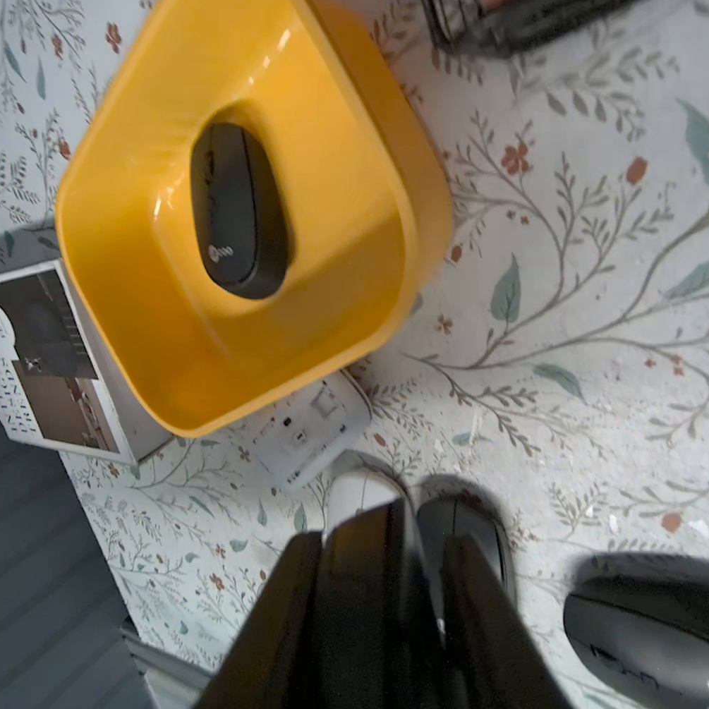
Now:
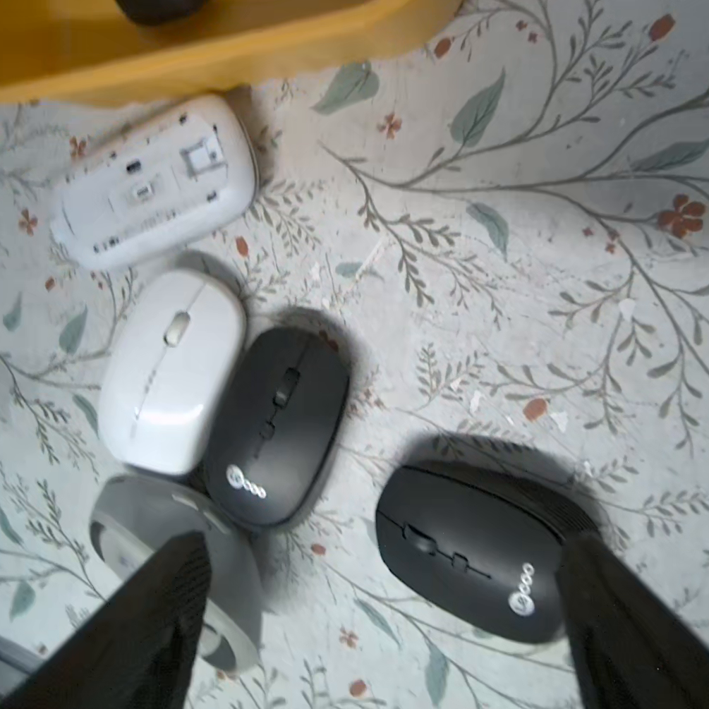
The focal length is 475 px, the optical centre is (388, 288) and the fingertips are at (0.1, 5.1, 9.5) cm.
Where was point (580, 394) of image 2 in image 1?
out of view
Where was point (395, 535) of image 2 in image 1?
[587, 652]
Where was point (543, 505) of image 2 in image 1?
out of view
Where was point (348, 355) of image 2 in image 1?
[491, 503]
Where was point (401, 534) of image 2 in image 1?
[591, 653]
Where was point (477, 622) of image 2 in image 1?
out of view
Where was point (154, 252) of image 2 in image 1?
[325, 467]
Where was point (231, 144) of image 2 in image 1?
[339, 388]
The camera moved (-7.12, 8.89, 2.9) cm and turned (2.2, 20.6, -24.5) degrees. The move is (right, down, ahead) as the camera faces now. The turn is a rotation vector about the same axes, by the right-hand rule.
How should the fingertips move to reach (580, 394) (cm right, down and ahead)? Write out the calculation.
Match in image 1: out of view, so can't triangulate
Depth ≈ 20.6 cm
Right of the camera ≈ 8.4 cm
Down from the camera ≈ 4.3 cm
Offset = (right, down, depth) - fingertips = (8.4, 4.3, 20.6) - (0.1, 5.1, 9.5) = (8.3, -0.8, 11.1) cm
Between the fingers? no
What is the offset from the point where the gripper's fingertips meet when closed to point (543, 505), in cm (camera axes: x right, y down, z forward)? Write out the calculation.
Match in image 1: out of view, so can't triangulate
Depth ≈ 19.6 cm
Right of the camera ≈ 6.4 cm
Down from the camera ≈ 8.4 cm
Offset = (right, down, depth) - fingertips = (6.4, 8.4, 19.6) - (0.1, 5.1, 9.5) = (6.3, 3.3, 10.1) cm
Between the fingers? no
